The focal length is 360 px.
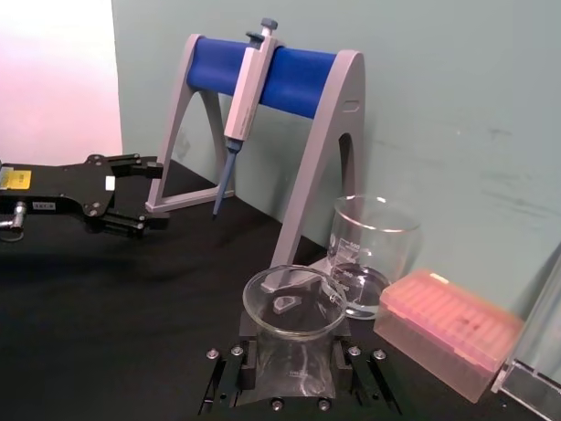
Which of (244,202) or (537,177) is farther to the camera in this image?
(244,202)

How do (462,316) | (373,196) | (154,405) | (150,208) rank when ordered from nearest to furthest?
1. (154,405)
2. (462,316)
3. (373,196)
4. (150,208)

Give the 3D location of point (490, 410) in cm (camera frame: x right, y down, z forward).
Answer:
(18.4, 17.6, 31.5)

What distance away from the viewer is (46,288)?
38.4 centimetres

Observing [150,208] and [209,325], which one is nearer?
[209,325]

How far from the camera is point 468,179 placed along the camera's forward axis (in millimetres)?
378

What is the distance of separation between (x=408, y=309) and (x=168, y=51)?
0.702 meters

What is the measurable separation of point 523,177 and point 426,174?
0.096 metres

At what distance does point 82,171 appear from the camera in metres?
0.353

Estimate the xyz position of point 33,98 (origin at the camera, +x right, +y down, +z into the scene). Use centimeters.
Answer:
(-61.1, -27.8, 87.4)

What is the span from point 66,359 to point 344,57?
0.374m

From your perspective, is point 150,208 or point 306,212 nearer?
point 306,212

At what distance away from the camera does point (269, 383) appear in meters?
0.145

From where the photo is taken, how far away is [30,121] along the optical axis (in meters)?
0.888

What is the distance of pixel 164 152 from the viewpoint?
55.8 centimetres

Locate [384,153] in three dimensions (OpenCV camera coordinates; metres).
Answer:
(0.128, -0.070, 0.444)

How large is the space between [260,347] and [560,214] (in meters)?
0.324

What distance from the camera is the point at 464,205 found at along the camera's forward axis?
38.7 centimetres

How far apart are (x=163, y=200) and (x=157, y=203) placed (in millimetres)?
20

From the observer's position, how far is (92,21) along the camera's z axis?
892 millimetres

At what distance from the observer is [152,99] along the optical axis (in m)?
0.863

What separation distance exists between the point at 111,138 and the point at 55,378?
881mm

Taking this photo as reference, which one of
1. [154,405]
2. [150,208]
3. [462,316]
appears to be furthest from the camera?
[150,208]
